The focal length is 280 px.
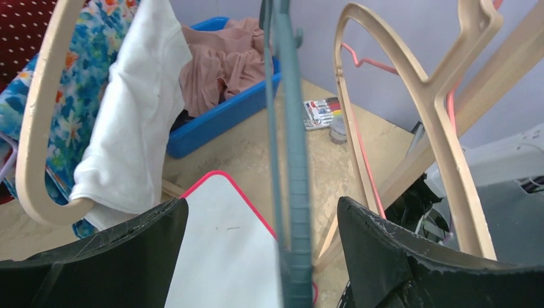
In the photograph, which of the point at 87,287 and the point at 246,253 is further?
the point at 246,253

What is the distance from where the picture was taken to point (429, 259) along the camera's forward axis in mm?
67

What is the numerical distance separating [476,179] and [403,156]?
0.300 meters

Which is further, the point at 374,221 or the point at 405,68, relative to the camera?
the point at 405,68

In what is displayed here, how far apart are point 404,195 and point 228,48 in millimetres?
516

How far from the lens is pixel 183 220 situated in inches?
5.59

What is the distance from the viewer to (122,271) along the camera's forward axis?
85 millimetres

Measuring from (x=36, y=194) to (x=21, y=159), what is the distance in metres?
0.026

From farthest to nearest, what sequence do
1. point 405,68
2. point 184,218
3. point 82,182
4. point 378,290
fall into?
point 82,182
point 405,68
point 184,218
point 378,290

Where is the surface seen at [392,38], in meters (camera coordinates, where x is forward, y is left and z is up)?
(0.174, -0.074, 0.075)

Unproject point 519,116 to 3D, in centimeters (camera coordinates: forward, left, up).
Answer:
(64.5, -57.6, 9.5)

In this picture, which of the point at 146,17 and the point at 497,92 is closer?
the point at 497,92

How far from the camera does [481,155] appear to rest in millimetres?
428

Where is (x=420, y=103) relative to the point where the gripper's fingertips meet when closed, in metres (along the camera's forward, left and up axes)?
(0.028, -0.100, 0.059)

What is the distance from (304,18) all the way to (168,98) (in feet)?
1.808

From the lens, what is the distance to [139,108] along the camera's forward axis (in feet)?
1.054

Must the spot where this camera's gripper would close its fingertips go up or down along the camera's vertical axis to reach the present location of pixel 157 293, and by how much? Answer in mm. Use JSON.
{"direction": "down", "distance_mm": 30}

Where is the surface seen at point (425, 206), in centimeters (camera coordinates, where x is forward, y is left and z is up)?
(54.2, -29.6, -9.9)

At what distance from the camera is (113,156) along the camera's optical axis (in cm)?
26.5

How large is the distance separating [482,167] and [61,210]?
1.734 feet

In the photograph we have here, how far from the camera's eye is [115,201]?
0.856 feet

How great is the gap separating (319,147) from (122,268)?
25.94 inches

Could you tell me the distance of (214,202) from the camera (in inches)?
15.16

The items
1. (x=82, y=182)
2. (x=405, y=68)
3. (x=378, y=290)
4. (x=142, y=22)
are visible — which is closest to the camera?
(x=378, y=290)

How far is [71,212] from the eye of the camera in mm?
223

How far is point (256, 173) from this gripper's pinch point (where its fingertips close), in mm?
516

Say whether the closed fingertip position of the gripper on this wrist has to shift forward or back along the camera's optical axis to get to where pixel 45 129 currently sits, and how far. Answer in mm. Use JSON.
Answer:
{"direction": "forward", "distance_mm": 48}
